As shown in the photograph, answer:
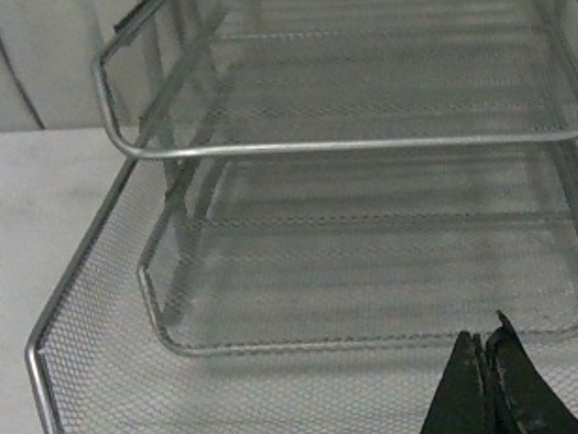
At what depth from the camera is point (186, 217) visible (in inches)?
20.82

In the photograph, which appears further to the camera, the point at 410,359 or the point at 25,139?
the point at 25,139

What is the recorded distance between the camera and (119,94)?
42.0 centimetres

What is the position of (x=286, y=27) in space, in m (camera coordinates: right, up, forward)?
(-0.002, 0.171, 0.673)

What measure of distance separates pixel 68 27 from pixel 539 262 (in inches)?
18.24

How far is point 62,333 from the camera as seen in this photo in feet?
1.094

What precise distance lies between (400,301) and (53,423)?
0.252 metres

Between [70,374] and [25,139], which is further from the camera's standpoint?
[25,139]

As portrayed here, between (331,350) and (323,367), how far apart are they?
1.4 cm

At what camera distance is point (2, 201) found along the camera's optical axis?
0.675m

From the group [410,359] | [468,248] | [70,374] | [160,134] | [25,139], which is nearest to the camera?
[70,374]

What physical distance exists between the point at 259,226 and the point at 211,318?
0.328 ft

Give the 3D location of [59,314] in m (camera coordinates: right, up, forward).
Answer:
(-0.096, -0.041, 0.335)

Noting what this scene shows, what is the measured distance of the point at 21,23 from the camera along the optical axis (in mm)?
696

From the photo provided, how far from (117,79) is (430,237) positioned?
25.2 cm

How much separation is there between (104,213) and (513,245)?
0.290 metres

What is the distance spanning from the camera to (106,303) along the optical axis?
36.8cm

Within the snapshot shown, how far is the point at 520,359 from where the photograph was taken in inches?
3.48

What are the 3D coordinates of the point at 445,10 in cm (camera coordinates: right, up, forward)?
(14.0, 18.5, 64.8)

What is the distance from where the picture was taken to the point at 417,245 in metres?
0.545

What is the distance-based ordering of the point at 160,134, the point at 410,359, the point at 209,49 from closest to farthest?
the point at 160,134 < the point at 410,359 < the point at 209,49

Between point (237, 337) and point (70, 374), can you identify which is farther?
point (237, 337)

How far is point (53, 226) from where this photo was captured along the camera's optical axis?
2.073ft
